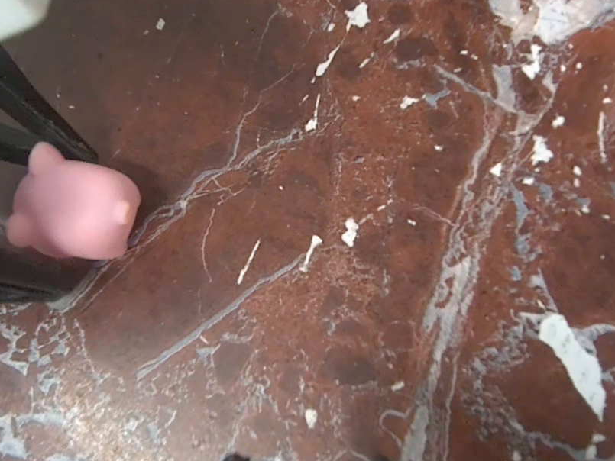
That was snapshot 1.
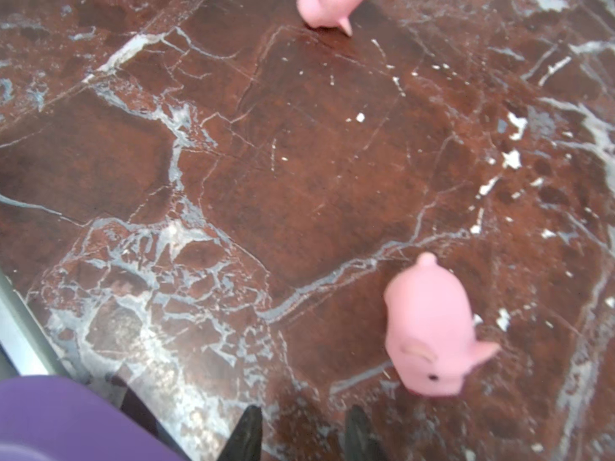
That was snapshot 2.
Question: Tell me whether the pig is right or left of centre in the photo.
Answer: right

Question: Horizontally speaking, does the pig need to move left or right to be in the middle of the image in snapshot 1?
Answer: right

